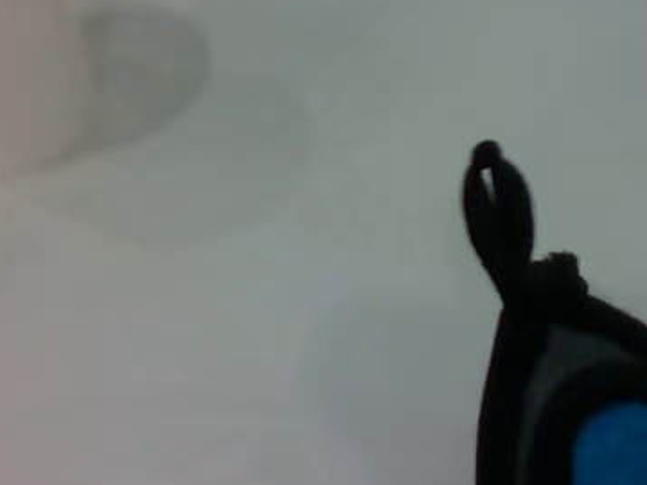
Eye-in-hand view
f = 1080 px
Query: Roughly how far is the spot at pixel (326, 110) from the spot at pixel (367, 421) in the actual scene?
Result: It comes to 12.9 centimetres.
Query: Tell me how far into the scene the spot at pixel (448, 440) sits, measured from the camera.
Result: 30.6 centimetres or so.
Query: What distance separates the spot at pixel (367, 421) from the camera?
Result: Looks like 31.3 centimetres.
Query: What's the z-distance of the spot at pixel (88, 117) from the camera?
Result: Around 40.7 centimetres.
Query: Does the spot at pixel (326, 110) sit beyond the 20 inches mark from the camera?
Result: Nope
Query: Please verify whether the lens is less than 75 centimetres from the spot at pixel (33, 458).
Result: Yep
